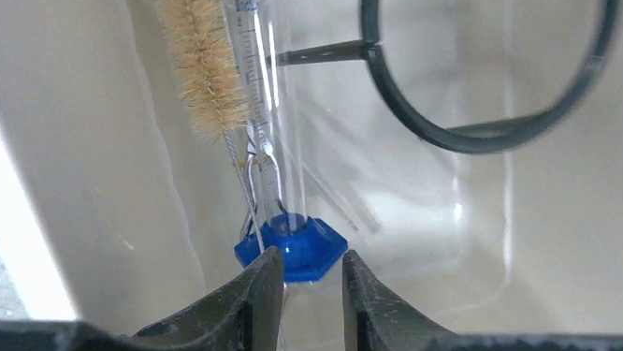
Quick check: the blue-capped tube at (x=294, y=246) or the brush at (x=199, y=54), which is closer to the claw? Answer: The blue-capped tube.
